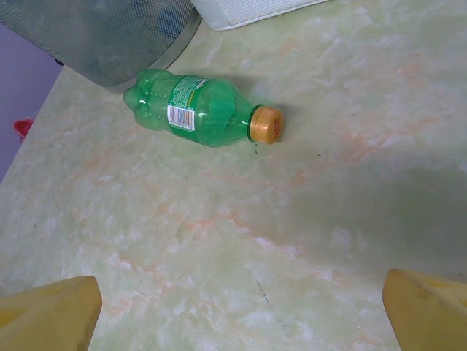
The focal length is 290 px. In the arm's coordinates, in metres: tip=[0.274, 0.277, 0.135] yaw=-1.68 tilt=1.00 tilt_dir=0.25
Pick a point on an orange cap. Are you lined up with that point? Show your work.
Orange cap: at (266, 123)
Where the gripper would land if lowered vertically: (329, 302)
Error right in the picture ≈ -0.020 m
Error up in the picture ≈ 0.129 m
Picture right, in the arm's axes = (cos(yaw), sin(yaw)) = (cos(-1.68), sin(-1.68)) = (-0.109, -0.994)
Picture up, in the arm's axes = (-sin(yaw), cos(yaw)) = (0.994, -0.109)
Move = error right × picture right + error up × picture up = -0.020 × (-0.109, -0.994) + 0.129 × (0.994, -0.109) = (0.130, 0.006) m
Goal = tip + move = (0.274, 0.277) + (0.130, 0.006) = (0.404, 0.283) m
Distance to move = √(0.130² + 0.006²) = 0.130 m
Lined up (within 0.02 m)? 0.130 ≥ 0.02, so no
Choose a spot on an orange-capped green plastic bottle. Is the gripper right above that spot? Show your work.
Orange-capped green plastic bottle: at (205, 111)
Where the gripper would land if lowered vertically: (329, 302)
Error right in the picture ≈ -0.065 m
Error up in the picture ≈ 0.146 m
Picture right, in the arm's axes = (cos(yaw), sin(yaw)) = (cos(-1.68), sin(-1.68)) = (-0.109, -0.994)
Picture up, in the arm's axes = (-sin(yaw), cos(yaw)) = (0.994, -0.109)
Move = error right × picture right + error up × picture up = -0.065 × (-0.109, -0.994) + 0.146 × (0.994, -0.109) = (0.152, 0.049) m
Goal = tip + move = (0.274, 0.277) + (0.152, 0.049) = (0.426, 0.326) m
Distance to move = √(0.152² + 0.049²) = 0.160 m
Lined up (within 0.02 m)? 0.160 ≥ 0.02, so no
